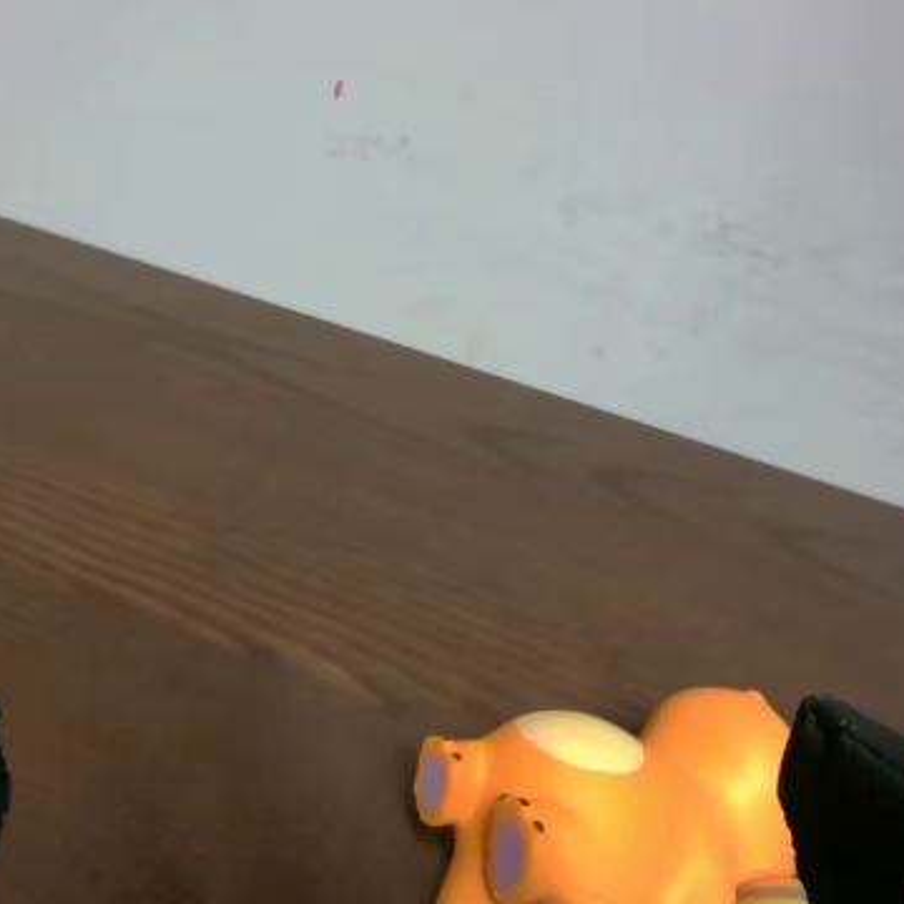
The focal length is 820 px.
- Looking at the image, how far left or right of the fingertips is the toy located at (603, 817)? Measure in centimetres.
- 6 cm to the right.
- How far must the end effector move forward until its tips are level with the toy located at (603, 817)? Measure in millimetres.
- 81 mm.
